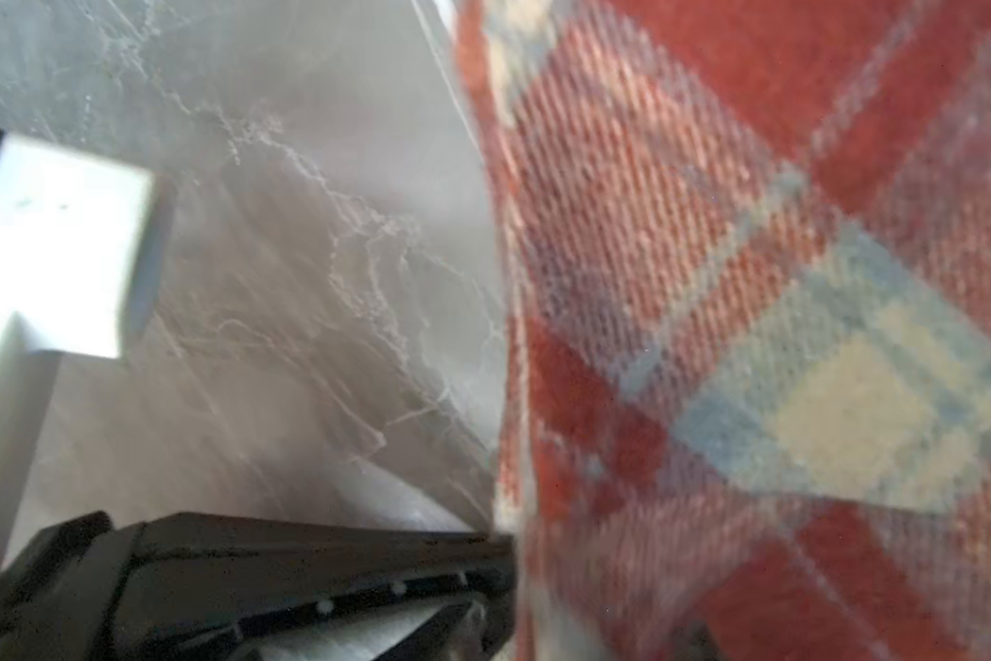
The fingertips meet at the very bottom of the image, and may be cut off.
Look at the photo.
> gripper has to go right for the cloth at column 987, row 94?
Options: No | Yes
Yes
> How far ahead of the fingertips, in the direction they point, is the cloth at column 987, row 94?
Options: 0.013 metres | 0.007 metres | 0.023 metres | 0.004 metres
0.023 metres
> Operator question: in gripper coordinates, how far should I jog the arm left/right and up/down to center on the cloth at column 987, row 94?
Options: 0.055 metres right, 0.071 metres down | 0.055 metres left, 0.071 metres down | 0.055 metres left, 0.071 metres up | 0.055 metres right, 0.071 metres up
0.055 metres right, 0.071 metres up
